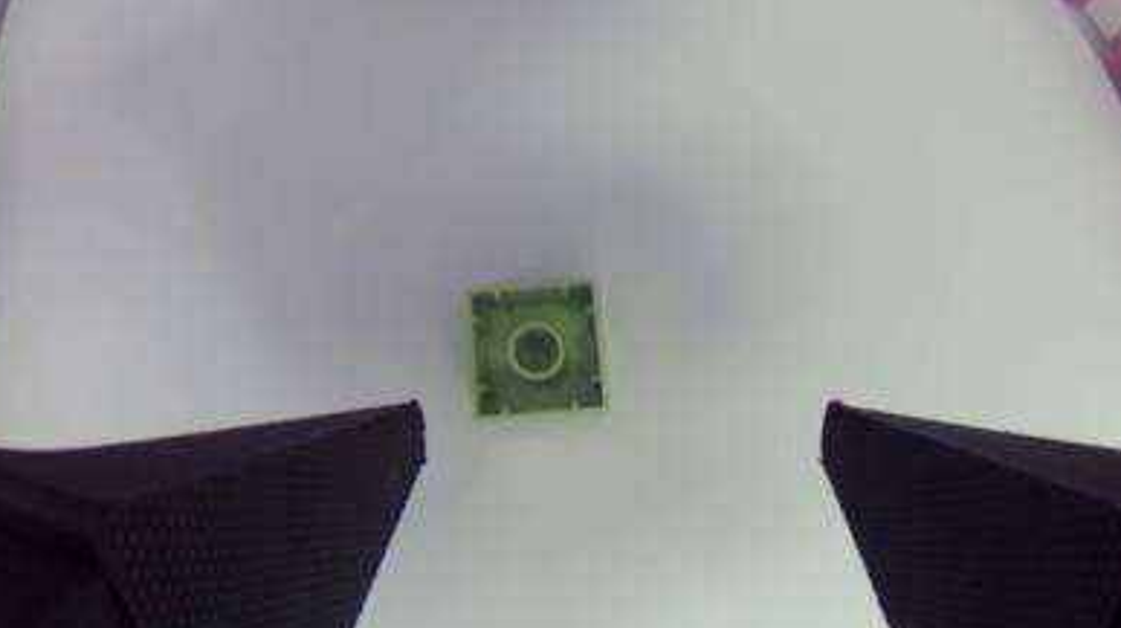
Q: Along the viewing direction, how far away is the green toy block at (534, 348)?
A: Approx. 15.9 cm.
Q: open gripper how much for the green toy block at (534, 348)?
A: Approx. 3.0 cm.
